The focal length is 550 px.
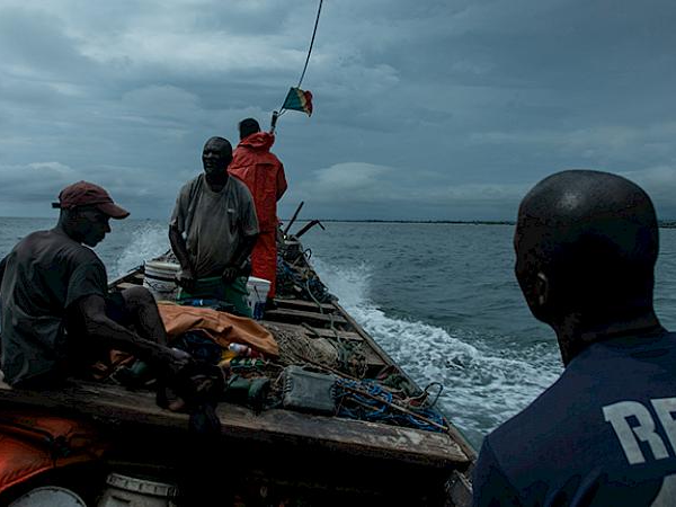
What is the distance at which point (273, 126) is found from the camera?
7629 mm

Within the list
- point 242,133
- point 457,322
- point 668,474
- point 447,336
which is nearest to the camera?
point 668,474

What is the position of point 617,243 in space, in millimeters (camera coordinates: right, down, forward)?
(543, -19, 1075)

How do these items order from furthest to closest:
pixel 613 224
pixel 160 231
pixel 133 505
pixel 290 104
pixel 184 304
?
pixel 160 231 > pixel 290 104 > pixel 184 304 > pixel 133 505 > pixel 613 224

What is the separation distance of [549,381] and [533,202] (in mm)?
7867

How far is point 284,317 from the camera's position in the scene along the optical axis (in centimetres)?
658

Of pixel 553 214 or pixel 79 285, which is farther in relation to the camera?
pixel 79 285

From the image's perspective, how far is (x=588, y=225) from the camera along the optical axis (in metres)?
1.08

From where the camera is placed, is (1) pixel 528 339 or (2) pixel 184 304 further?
(1) pixel 528 339

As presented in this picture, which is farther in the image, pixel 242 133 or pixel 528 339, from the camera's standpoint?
pixel 528 339

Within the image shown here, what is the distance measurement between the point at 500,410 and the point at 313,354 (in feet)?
12.3

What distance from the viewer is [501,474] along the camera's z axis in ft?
3.33

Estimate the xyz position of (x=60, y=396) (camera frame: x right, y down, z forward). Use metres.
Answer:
(-1.44, 0.74, 2.87)

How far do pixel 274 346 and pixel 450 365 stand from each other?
5.41 m

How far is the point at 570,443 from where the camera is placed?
37.4 inches

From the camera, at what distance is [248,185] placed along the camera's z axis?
20.3 feet

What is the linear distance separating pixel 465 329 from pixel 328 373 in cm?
881

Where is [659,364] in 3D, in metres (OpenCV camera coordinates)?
(0.58, 0.20, 0.99)

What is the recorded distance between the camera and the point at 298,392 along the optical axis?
3.15 m

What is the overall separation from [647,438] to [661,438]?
24mm

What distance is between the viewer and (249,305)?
5.32 m

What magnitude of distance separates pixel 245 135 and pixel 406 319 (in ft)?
23.7

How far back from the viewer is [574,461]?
938 millimetres
